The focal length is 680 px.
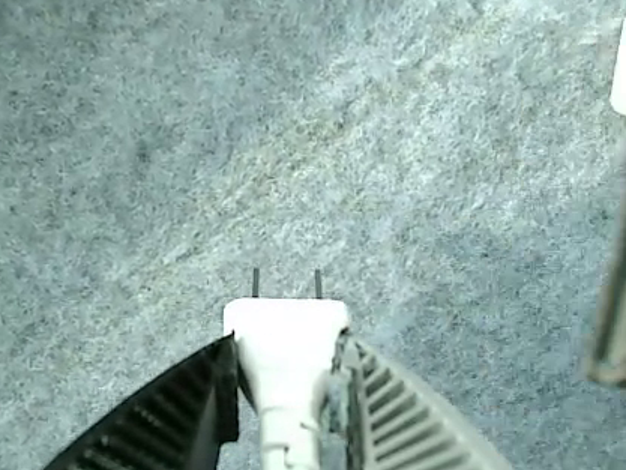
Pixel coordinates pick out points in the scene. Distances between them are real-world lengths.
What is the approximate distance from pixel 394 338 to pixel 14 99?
13.9 centimetres

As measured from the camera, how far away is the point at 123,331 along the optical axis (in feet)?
0.74

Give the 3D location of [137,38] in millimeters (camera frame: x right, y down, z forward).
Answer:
(-51, -57, 198)

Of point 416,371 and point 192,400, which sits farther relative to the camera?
point 416,371

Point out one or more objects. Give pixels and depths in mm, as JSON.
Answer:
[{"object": "white two-prong plug", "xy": [284, 353], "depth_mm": 127}]

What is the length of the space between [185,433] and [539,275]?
0.14 meters

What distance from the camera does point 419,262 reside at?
0.21m

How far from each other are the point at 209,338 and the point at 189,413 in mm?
119

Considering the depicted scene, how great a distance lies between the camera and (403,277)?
211mm

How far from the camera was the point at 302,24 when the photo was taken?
0.19 metres

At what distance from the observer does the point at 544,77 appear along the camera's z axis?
0.19 m

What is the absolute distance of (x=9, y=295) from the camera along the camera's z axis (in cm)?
22.4

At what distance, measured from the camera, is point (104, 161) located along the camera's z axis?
0.685ft

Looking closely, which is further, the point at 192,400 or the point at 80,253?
the point at 80,253

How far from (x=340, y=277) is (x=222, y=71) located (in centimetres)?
7.2

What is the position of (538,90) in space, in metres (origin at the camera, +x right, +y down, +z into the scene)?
(0.063, -0.040, 0.194)

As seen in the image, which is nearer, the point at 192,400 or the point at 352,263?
the point at 192,400

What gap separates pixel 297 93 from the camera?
199mm
